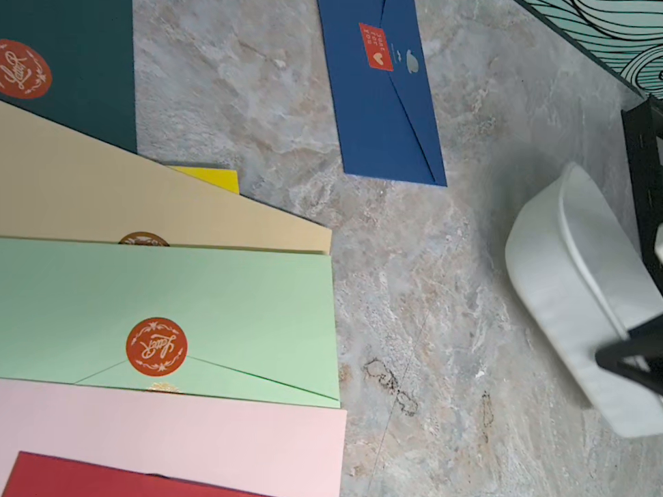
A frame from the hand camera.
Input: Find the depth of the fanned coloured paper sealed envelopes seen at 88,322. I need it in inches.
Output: I'd say 10.1 inches.
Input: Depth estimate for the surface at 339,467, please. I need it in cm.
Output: 29.3 centimetres or so.
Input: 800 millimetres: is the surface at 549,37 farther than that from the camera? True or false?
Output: false
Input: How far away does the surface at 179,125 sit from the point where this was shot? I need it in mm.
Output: That's 316 millimetres.
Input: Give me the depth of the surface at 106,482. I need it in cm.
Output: About 23.9 centimetres from the camera.
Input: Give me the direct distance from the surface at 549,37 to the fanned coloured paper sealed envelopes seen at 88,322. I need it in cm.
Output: Somewhere around 59.2 centimetres.
